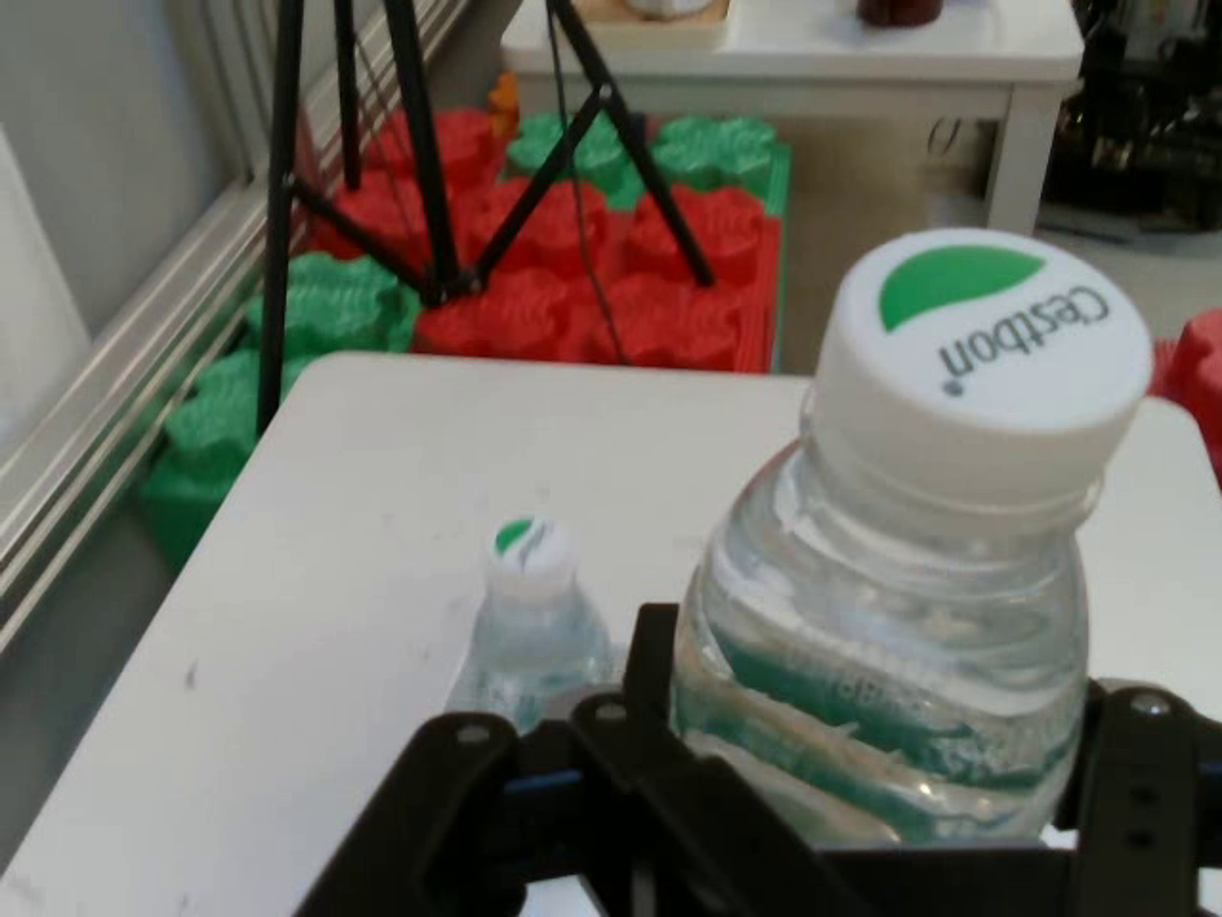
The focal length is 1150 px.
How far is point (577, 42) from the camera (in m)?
0.817
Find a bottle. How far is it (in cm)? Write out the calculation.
Position in the image: (541, 648)
Edges: (479, 612), (609, 645)
Size in pixels = √((609 − 479)² + (645 − 612)²) = 134 px
Real size ≈ 5.3 cm
Distance = focal length × real size / size in pixels = 1150 × 5.3 / 134 = 45.5 cm
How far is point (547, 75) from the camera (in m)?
1.200
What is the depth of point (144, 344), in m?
0.899
